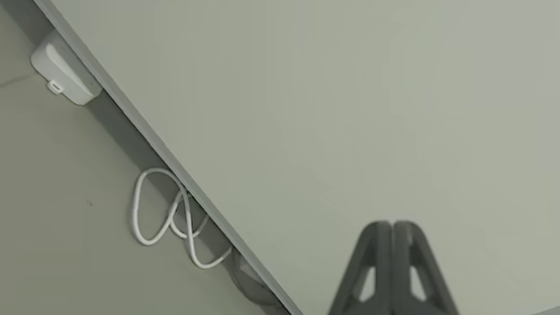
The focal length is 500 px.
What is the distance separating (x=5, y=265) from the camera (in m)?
0.627

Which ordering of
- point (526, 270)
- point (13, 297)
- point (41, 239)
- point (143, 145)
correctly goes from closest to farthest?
point (13, 297)
point (41, 239)
point (526, 270)
point (143, 145)

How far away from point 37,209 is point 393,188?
1.548 ft

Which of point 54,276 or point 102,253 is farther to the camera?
point 102,253

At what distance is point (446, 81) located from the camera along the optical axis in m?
0.657

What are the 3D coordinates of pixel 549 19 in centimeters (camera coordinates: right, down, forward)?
(33.9, -18.1, 58.5)

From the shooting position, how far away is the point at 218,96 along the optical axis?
75.8cm

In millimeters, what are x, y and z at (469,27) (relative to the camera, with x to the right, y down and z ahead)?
(244, -171, 619)

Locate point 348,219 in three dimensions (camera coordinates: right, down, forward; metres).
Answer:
(0.110, 0.100, 0.797)

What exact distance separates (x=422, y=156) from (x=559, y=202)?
9.04 inches

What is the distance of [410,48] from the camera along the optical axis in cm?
65.2

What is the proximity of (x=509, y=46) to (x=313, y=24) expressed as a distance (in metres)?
0.260

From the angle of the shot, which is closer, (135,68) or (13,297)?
(13,297)

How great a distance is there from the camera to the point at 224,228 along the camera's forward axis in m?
0.858

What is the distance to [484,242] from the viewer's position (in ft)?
2.469

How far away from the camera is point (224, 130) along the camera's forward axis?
2.565 ft

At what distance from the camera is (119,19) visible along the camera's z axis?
744mm

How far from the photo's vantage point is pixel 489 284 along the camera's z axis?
78.7 cm

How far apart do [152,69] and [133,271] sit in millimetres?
289

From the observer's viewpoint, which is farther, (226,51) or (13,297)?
(226,51)

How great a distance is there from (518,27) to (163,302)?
637 mm

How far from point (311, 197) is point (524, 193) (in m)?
0.334

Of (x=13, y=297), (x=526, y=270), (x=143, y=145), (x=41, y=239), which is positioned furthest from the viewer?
(x=143, y=145)
